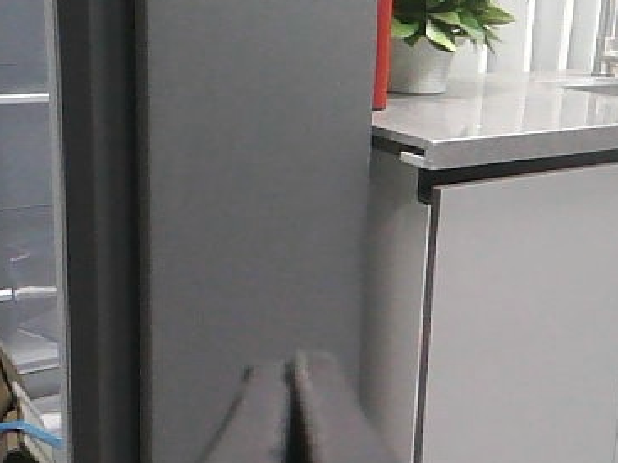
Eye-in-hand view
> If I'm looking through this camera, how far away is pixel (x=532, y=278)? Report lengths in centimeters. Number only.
119
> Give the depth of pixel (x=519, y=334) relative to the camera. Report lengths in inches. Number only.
47
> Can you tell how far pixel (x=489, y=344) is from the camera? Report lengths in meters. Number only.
1.16
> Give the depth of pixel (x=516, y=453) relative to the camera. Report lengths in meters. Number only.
1.27
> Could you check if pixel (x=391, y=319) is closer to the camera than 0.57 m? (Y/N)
N
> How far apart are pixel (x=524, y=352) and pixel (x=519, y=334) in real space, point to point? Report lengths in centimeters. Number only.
3
